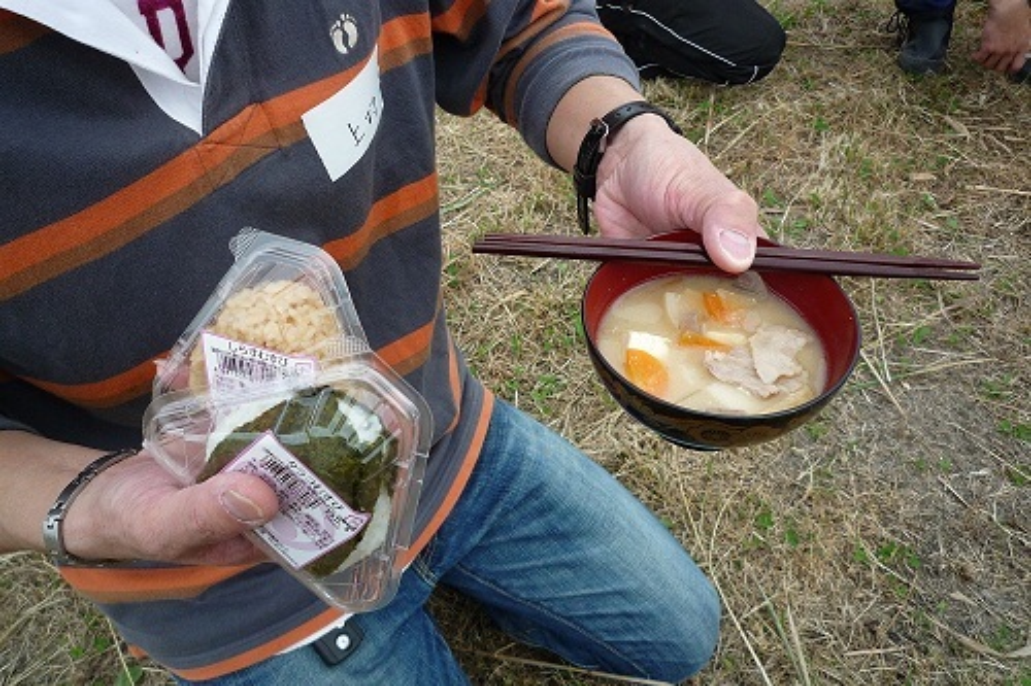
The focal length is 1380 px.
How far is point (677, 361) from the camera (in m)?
0.660
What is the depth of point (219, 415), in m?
0.526
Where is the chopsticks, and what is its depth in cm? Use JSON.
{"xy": [700, 258], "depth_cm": 63.7}
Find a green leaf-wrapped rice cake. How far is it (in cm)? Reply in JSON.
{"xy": [326, 454], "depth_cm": 52.5}
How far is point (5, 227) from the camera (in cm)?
54.2
